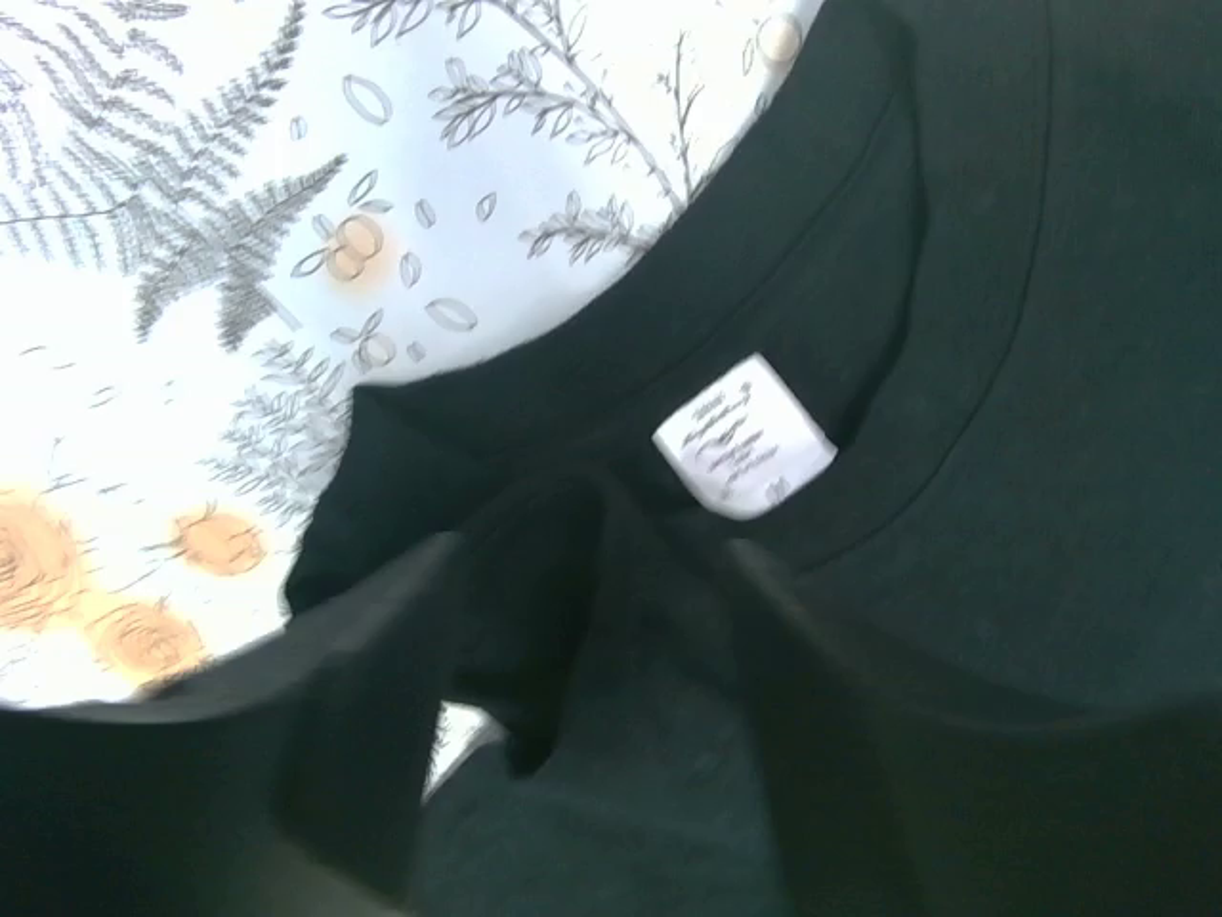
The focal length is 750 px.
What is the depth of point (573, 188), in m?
0.15
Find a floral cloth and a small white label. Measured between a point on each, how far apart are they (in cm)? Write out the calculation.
Floral cloth: pixel (273, 205), depth ≈ 15.3 cm
Small white label: pixel (745, 447), depth ≈ 17.7 cm
Offset in the image plane ≈ 11.3 cm
Depth offset = 17.7 - 15.3 = 2.4 cm
Total distance = √(offset in the image plane² + depth offset²) = √(11.3² + 2.4²) = 11.6 cm
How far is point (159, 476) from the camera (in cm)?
17.5
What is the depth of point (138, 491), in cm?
17.7
